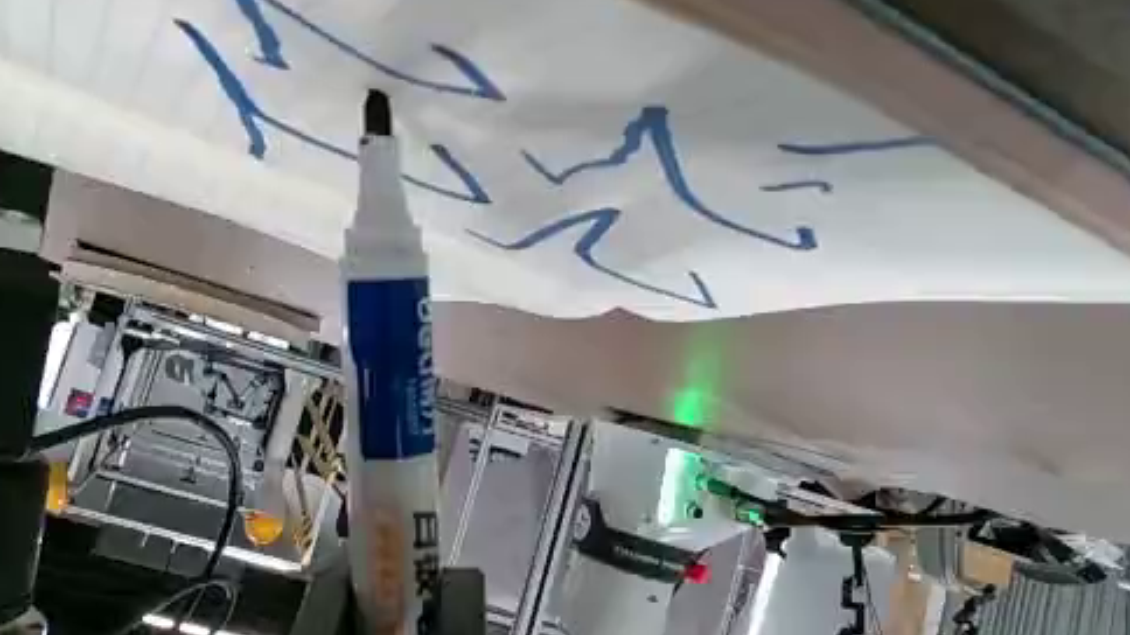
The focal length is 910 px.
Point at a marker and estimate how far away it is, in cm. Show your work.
Pixel: (386, 274)
Edge pixels: (349, 467), (435, 465)
Size in pixels = √((435 - 349)² + (467 - 465)²) = 86 px
Actual size ≈ 1.3 cm
Depth = focal length · actual size / size in pixels = 910 · 1.3 / 86 = 13.8 cm
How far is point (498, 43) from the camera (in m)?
0.112
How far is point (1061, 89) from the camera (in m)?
0.091
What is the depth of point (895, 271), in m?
0.152
